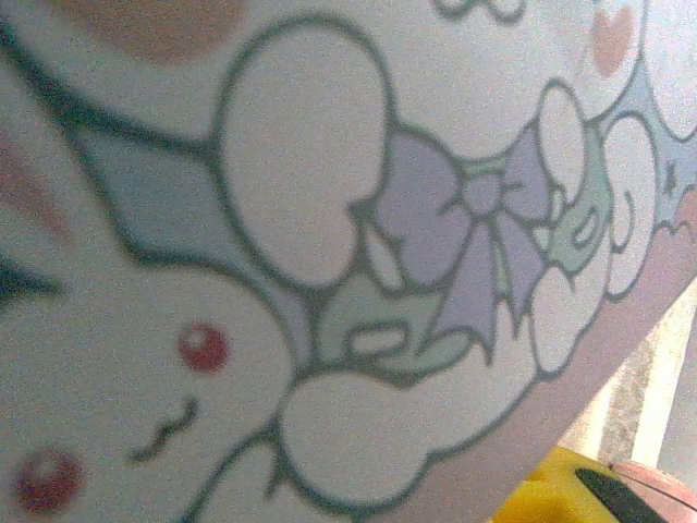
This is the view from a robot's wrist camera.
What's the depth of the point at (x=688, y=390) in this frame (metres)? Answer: 0.527 meters
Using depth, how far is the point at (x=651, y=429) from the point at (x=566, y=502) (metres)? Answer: 0.485 meters
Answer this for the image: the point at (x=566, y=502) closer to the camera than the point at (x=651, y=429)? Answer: yes
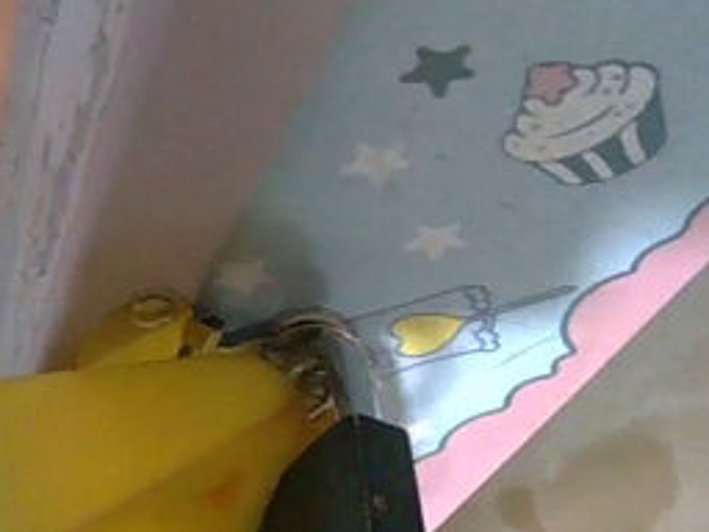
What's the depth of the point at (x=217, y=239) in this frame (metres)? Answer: 0.116 meters
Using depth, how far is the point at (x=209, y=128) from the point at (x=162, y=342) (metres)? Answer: 0.028 meters
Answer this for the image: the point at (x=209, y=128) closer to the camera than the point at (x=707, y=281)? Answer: yes
